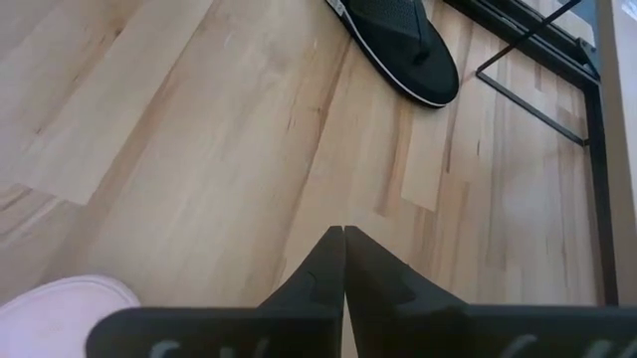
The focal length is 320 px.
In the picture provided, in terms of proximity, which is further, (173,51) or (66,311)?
(173,51)

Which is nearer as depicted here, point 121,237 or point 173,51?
point 121,237

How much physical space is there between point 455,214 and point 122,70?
12.85 inches

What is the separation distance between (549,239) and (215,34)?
42.1cm

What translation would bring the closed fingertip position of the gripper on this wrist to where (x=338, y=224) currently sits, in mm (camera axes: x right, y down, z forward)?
(8, 19, 168)

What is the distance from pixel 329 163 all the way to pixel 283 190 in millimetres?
52

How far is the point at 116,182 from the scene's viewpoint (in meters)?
0.224

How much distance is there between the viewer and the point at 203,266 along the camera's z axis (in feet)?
0.748

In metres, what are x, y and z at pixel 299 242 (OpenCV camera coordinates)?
(-0.015, 0.049, 0.260)

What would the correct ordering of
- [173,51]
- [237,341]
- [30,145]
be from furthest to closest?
[173,51] > [30,145] > [237,341]

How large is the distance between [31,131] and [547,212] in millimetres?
503

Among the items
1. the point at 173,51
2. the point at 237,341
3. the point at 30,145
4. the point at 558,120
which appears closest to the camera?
the point at 237,341

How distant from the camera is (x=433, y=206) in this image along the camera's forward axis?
322mm

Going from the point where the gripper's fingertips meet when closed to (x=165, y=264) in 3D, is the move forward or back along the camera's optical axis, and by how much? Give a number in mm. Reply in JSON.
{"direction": "forward", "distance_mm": 111}

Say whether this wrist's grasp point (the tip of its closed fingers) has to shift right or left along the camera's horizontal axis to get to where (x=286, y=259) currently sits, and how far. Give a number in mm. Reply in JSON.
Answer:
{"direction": "left", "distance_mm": 35}

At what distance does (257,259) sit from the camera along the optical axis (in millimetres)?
243

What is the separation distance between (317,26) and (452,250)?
0.267 m

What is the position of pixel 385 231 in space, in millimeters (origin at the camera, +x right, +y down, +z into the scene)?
(62, 46, 293)

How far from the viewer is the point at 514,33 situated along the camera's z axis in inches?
18.14

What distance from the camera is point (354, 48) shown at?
352 millimetres

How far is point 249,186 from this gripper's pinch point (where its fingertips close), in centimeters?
16.4

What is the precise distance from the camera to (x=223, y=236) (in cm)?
23.9

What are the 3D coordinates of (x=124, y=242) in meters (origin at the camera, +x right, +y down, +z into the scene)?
(-0.129, 0.041, 0.215)

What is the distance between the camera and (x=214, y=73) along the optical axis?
0.279 metres

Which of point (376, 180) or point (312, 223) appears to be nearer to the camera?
point (312, 223)

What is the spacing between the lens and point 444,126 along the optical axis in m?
0.364

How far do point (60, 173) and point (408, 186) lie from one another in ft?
0.923
